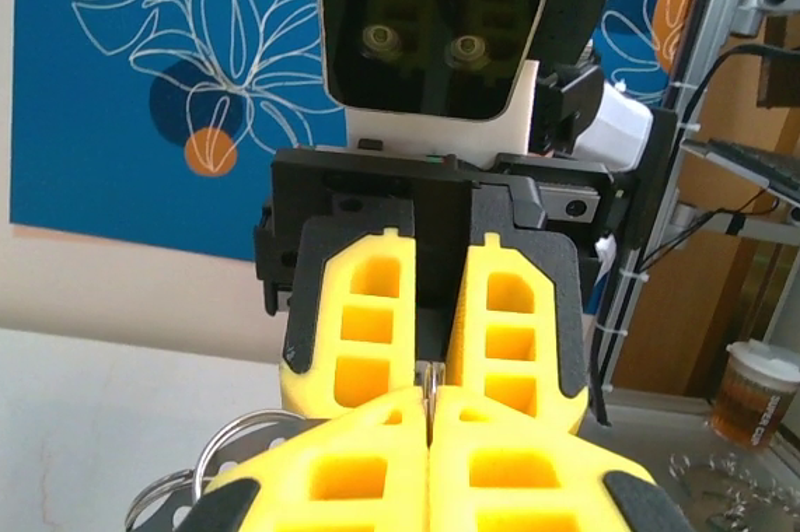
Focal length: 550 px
Can u tell how long the cup is
[A] 0.144 m [B] 0.077 m
[A] 0.144 m
